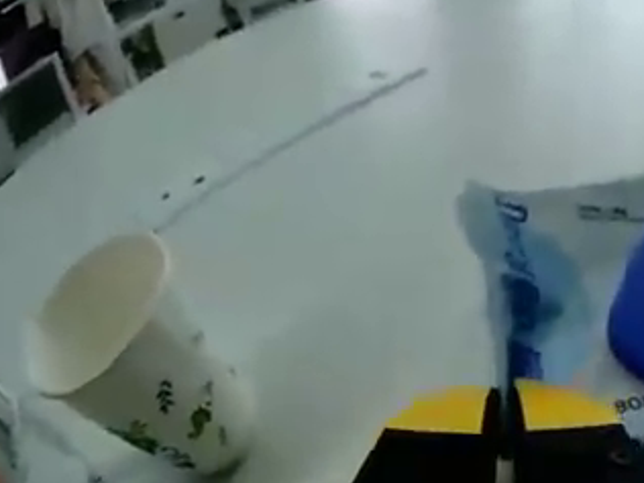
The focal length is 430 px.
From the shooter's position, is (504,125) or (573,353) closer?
(573,353)

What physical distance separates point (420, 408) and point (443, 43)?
439 mm

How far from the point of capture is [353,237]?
240 millimetres

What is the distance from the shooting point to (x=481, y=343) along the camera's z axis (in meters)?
0.164

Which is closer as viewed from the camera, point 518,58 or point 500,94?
point 500,94

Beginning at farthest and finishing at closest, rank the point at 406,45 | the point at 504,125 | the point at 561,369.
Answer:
the point at 406,45
the point at 504,125
the point at 561,369

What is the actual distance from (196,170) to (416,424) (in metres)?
0.327

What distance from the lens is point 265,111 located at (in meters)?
0.424

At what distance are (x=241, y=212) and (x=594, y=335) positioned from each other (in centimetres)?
23.3

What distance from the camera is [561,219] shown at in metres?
0.148

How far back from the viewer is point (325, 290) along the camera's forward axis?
218 millimetres

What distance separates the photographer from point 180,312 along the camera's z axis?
0.138 metres

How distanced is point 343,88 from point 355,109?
0.057 m

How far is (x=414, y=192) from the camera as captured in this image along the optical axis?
0.250 m

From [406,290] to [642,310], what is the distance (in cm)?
10.8

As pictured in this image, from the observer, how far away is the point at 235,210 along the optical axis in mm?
302

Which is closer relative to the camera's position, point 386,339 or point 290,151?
point 386,339

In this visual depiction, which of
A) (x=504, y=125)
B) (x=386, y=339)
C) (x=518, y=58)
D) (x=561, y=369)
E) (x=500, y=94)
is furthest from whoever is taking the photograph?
(x=518, y=58)

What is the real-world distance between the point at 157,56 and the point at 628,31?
115.31 inches

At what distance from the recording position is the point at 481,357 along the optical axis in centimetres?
16.0

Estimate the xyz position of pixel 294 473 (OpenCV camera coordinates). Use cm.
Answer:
(-1.8, 8.9, 15.4)

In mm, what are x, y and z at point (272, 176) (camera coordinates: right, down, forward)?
(-38, -46, 319)

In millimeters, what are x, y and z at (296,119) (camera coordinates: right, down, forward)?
(-27, -108, 383)
